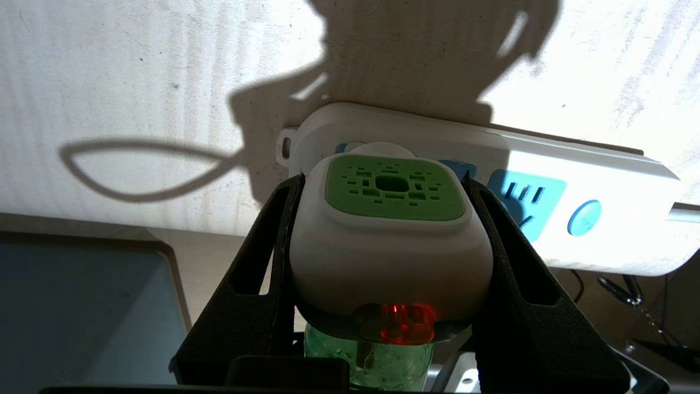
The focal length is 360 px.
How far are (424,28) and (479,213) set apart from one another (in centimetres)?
8.3

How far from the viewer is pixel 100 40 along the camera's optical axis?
14.7 centimetres

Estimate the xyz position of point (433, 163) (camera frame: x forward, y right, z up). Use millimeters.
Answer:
(104, 24, 11)

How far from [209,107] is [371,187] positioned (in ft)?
0.355

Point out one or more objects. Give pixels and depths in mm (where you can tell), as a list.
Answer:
- white power strip [573,218]: 158 mm
- red lamp [394,323]

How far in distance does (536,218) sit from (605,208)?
1.13 inches

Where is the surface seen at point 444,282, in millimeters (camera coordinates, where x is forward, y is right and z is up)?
(80, 21, -18)

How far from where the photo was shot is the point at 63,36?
5.78 inches

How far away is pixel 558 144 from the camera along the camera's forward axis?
0.523 ft

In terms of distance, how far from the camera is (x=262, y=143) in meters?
0.174

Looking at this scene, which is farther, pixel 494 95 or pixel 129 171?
pixel 129 171

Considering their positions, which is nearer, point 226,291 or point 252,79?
point 226,291

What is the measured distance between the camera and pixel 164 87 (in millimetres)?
158

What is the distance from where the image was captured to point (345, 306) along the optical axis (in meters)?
0.082

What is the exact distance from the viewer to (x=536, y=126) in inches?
6.34

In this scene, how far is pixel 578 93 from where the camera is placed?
152 mm

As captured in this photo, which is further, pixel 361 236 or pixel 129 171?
pixel 129 171

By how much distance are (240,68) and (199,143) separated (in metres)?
0.045
